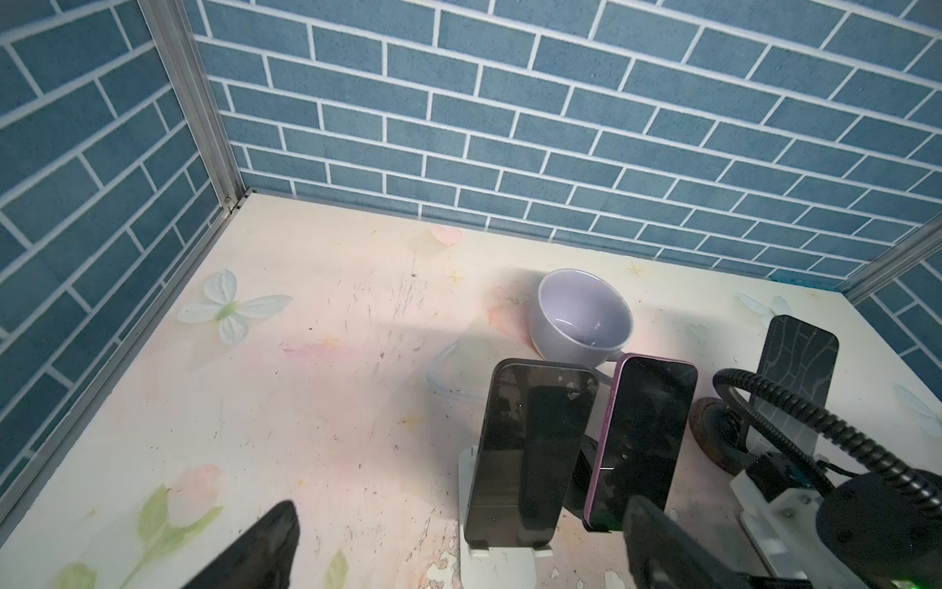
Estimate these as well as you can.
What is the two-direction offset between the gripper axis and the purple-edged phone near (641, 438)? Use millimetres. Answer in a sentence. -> The alignment correction needed for the purple-edged phone near (641, 438) in the end effector's frame is 157 mm to the right and 119 mm down.
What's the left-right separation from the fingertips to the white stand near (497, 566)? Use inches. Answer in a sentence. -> Measured left/right from the fingertips, the white stand near (497, 566) sits 1.4 in to the right.
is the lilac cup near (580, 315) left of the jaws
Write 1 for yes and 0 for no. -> 0
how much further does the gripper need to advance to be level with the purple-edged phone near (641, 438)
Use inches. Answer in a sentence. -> Depth-wise, along the approach, the purple-edged phone near (641, 438) lies in front of the fingers by 5.7 in.
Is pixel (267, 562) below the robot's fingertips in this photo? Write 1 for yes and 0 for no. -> 1.
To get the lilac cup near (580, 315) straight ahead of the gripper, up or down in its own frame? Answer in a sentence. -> For pointing at the lilac cup near (580, 315), the required vertical shift in the gripper's own frame is down.
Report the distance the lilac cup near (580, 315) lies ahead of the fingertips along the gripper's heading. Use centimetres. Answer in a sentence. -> Only counting the approach direction, the lilac cup near (580, 315) is forward of the fingertip plane by 33.9 cm.
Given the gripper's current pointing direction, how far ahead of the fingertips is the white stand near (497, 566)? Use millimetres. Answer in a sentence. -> Looking down the gripper's axis, the fingertips are behind the white stand near (497, 566) by 106 mm.
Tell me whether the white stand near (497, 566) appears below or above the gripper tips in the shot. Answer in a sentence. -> In the shot, the white stand near (497, 566) is below the gripper tips.
